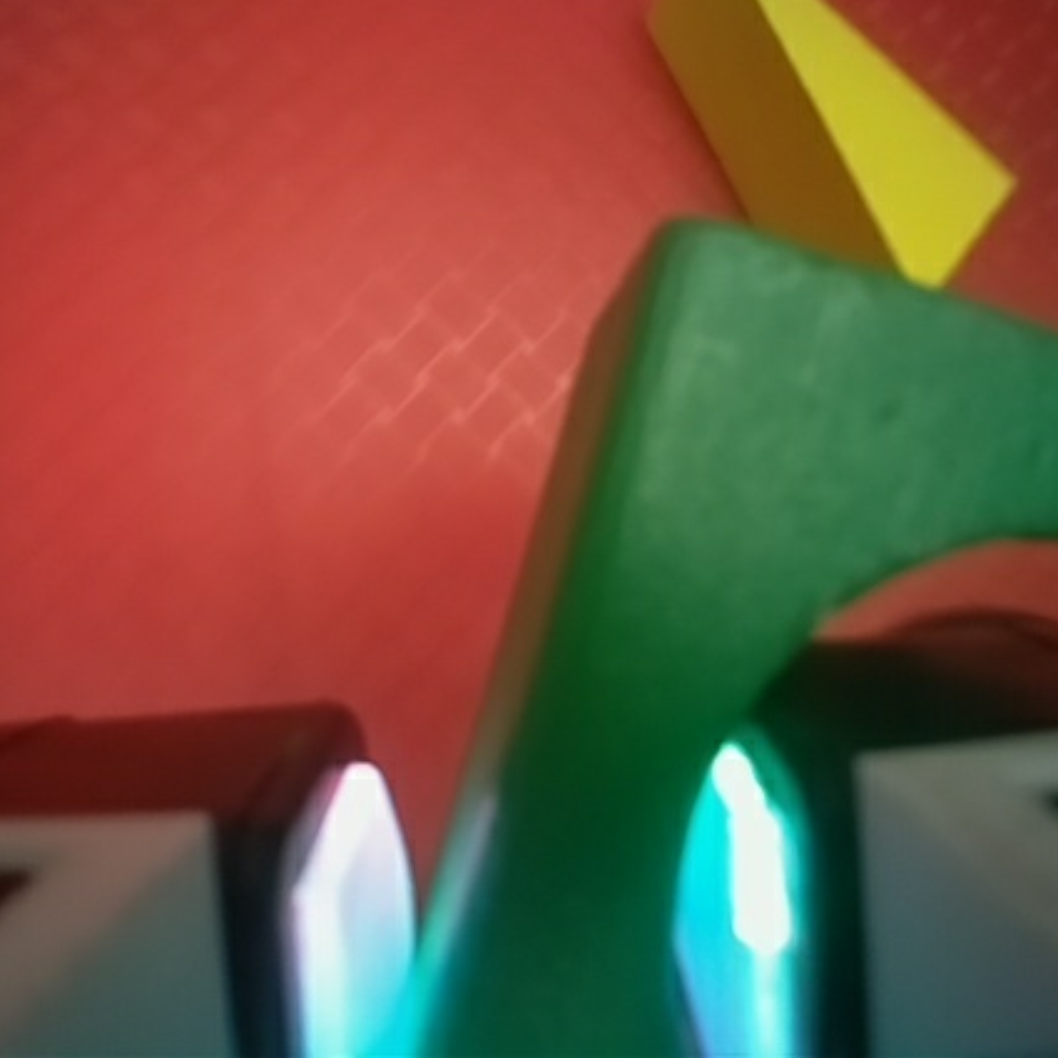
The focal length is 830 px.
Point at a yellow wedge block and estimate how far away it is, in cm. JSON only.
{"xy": [842, 160], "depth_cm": 11.1}
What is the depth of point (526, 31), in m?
0.14
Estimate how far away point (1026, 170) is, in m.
0.16
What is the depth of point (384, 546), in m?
0.14
